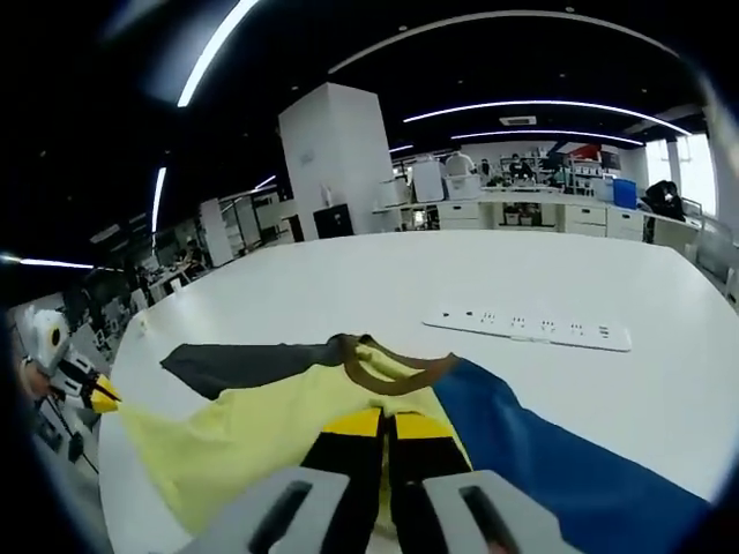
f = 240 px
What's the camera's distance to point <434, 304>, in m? ~0.382 meters.
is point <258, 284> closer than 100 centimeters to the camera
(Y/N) Y.
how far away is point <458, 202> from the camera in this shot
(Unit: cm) ~190.5 centimeters.
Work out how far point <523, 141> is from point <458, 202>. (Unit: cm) ~470.4 centimeters.
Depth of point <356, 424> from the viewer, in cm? ~8.8 centimeters.
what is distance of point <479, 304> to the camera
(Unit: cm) ~35.3 centimeters.
